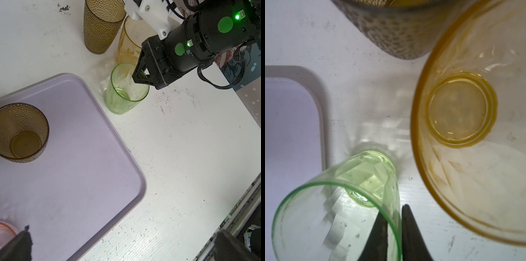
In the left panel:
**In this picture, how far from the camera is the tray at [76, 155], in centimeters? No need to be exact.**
33 centimeters

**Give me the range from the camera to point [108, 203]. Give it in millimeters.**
328 millimeters

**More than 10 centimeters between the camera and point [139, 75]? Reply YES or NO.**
YES

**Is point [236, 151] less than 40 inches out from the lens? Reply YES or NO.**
YES

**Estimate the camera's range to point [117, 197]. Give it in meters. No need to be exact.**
0.34 meters

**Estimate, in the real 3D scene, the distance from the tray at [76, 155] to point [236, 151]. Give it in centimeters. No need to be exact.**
39 centimeters

